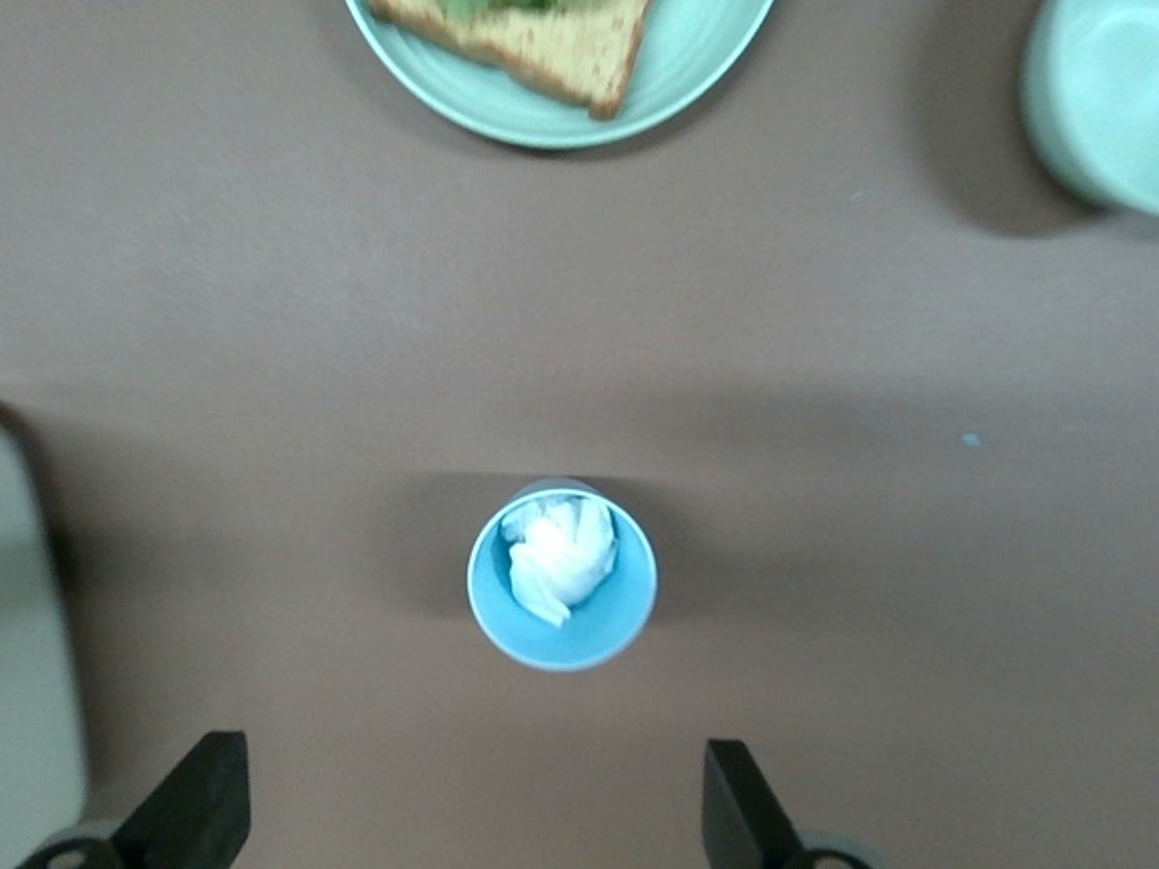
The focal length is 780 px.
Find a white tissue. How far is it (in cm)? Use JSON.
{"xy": [562, 534], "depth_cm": 35.1}
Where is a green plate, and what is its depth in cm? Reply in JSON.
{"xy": [694, 38], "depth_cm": 34.1}
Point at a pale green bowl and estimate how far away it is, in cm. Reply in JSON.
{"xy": [1090, 78], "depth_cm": 33.9}
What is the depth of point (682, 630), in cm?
40.4
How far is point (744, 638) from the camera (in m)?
0.405
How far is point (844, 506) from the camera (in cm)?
39.0
